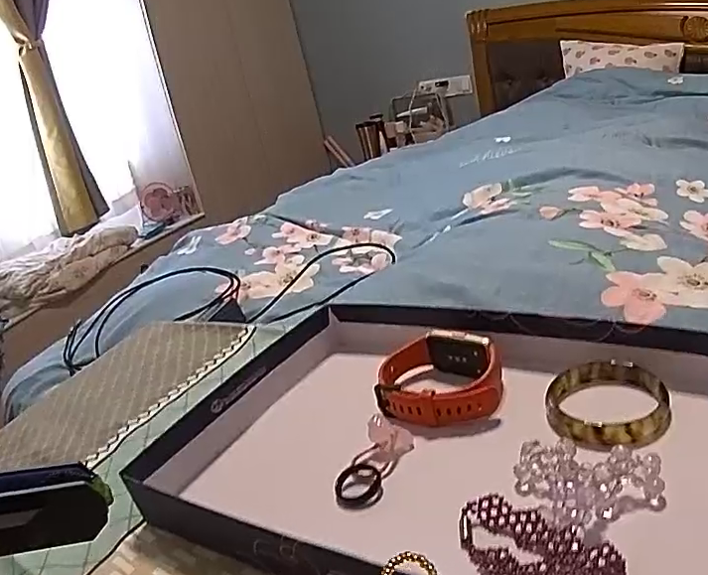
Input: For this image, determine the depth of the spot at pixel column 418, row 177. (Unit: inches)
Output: 50.7 inches
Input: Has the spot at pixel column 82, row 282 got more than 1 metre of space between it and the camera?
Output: yes
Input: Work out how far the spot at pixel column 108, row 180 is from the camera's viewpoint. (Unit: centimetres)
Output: 269.1 centimetres
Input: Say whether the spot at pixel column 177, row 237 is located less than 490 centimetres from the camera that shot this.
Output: yes
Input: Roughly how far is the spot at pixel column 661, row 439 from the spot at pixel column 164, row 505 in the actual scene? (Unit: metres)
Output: 0.233 metres
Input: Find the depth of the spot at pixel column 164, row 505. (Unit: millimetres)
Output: 260 millimetres
